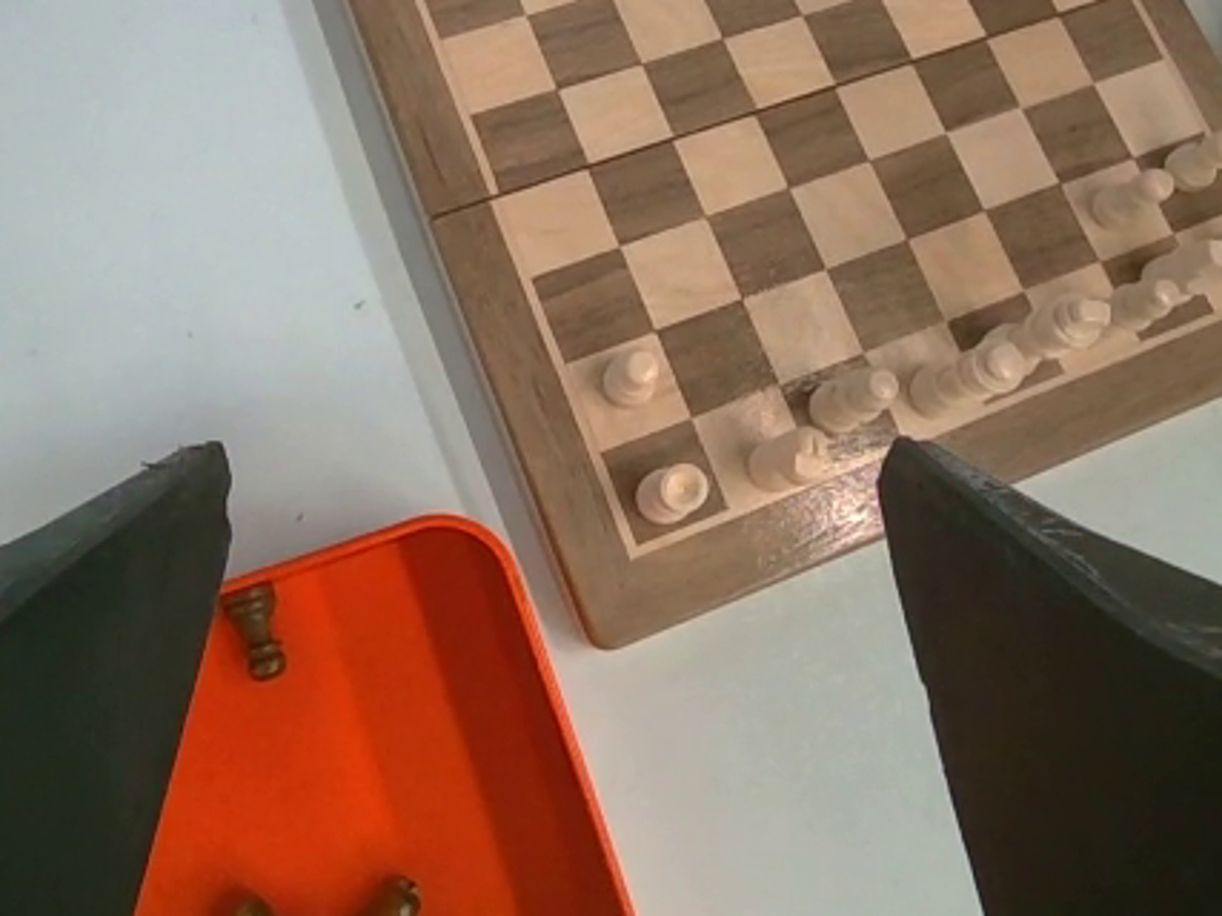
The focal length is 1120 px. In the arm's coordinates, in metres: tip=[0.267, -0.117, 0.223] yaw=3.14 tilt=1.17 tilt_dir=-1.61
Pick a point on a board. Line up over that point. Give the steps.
Board: at (774, 44)
Going straight down, the gripper lands at: (511, 546)
Error right in the picture: about 0.090 m
Error up in the picture: about 0.172 m
Picture right, in the arm's axes = (cos(yaw), sin(yaw)) = (cos(3.14), sin(3.14)) = (-1.000, 0.002)
Picture up, in the arm's axes = (-sin(yaw), cos(yaw)) = (-0.002, -1.000)
Move = error right * picture right + error up * picture up = 0.090 * (-1.000, 0.002) + 0.172 * (-0.002, -1.000) = (-0.090, -0.172) m
New position = tip + move = (0.267, -0.117) + (-0.090, -0.172) = (0.177, -0.289) m
Distance to move = sqrt((-0.090)^2 + (-0.172)^2) = 0.194 m
Lined up already (within 0.02 m)? 0.194 >= 0.02, so no
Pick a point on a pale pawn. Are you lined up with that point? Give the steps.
Pale pawn: at (857, 396)
Going straight down, the gripper lands at: (511, 546)
Error right in the picture: about 0.103 m
Error up in the picture: about 0.045 m
Picture right, in the arm's axes = (cos(yaw), sin(yaw)) = (cos(3.14), sin(3.14)) = (-1.000, 0.002)
Picture up, in the arm's axes = (-sin(yaw), cos(yaw)) = (-0.002, -1.000)
Move = error right * picture right + error up * picture up = 0.103 * (-1.000, 0.002) + 0.045 * (-0.002, -1.000) = (-0.103, -0.045) m
New position = tip + move = (0.267, -0.117) + (-0.103, -0.045) = (0.164, -0.162) m
Distance to move = sqrt((-0.103)^2 + (-0.045)^2) = 0.112 m
Lined up (within 0.02 m)? 0.112 >= 0.02, so no
